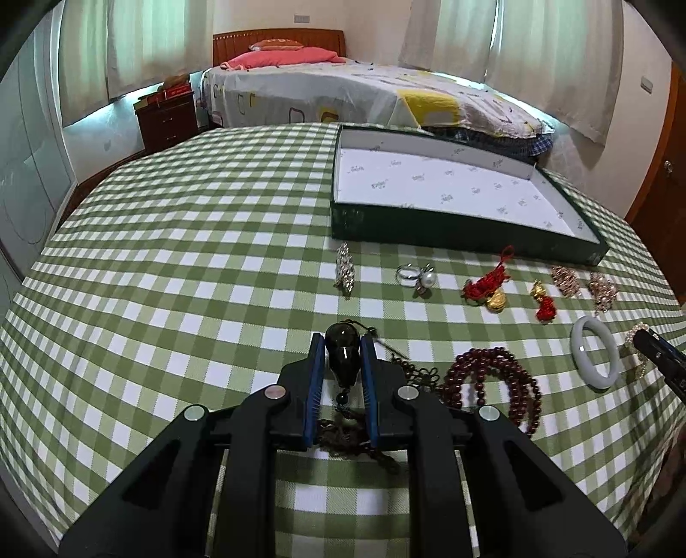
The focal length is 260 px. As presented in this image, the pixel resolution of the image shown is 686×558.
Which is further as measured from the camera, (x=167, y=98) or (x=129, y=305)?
(x=167, y=98)

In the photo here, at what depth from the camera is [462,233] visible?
0.195 m

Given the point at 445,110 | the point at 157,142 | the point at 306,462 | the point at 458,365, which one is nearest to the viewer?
the point at 306,462

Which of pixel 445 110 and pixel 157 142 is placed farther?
pixel 157 142

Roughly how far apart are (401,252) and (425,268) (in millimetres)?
36

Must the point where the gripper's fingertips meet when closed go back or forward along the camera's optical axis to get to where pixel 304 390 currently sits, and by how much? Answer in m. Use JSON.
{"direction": "back", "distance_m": 0.053}

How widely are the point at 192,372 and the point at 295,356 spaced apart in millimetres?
63

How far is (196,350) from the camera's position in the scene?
0.137 meters

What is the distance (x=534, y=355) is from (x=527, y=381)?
29 mm

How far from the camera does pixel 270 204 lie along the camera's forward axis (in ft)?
0.783

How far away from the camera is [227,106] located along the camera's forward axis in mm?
1193

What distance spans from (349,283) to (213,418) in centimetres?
12.3

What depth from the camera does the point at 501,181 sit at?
323 millimetres

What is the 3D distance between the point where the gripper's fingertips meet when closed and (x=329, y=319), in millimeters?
31

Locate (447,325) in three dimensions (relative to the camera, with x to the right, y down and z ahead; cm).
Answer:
(6.8, 3.1, 16.0)

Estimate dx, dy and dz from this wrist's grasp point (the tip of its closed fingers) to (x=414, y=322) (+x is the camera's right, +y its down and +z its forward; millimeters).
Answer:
(45, -6, 30)

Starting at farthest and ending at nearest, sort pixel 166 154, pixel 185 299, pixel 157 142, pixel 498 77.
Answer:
pixel 157 142 → pixel 498 77 → pixel 166 154 → pixel 185 299

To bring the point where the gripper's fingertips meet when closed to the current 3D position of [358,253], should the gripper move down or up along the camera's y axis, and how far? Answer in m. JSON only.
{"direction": "up", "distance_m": 0.053}

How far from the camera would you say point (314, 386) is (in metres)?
0.081

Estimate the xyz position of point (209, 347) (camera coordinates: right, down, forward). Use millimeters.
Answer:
(-80, 42, 139)

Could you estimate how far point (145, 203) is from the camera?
0.245 m

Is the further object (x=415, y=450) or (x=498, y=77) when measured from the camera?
(x=498, y=77)

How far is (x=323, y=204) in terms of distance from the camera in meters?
0.243

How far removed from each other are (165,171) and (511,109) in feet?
4.887

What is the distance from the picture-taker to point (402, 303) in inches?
6.71

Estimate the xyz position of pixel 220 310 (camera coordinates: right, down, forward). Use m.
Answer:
(-0.079, 0.022, 0.157)
